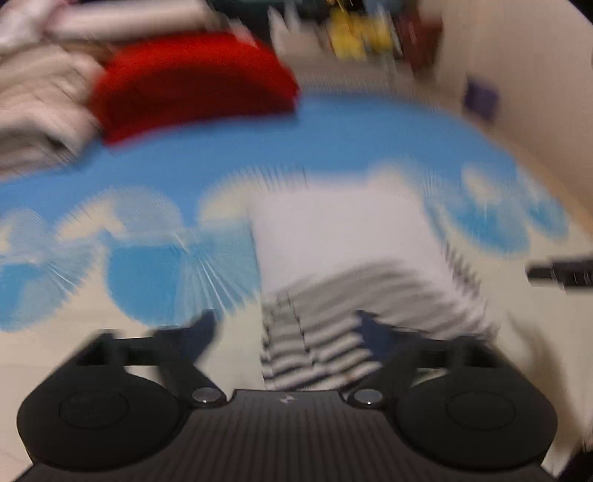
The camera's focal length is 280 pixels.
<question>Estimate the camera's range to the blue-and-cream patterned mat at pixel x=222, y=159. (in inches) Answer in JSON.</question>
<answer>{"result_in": 21.2}</answer>
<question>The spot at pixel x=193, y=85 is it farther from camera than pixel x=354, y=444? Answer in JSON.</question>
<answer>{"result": true}</answer>
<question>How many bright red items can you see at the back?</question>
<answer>There is one bright red item at the back.</answer>
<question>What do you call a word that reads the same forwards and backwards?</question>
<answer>A word that reads the same both ways is called a palindrome.</answer>
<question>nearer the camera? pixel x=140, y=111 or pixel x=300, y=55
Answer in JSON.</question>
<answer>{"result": "pixel x=140, y=111"}</answer>
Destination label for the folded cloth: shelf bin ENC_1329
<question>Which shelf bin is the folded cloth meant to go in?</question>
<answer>The folded cloth is meant to go in shelf bin ENC_1329.</answer>
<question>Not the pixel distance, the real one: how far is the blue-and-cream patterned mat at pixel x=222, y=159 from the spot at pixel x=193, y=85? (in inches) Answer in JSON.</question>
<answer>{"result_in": 9.7}</answer>
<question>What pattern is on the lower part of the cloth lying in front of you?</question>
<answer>Dark and light stripes</answer>
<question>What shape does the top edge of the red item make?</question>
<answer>Its top edge is curved like an arch.</answer>
